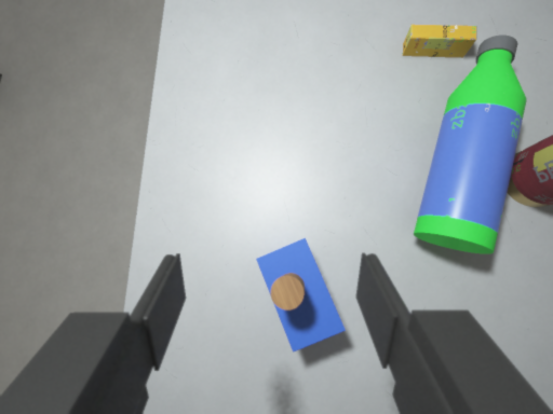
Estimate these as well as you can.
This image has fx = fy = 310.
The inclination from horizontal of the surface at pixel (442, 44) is 89 deg.
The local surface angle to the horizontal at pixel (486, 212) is 17 deg.
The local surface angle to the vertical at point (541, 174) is 0 deg.
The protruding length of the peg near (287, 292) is 0.045 m.
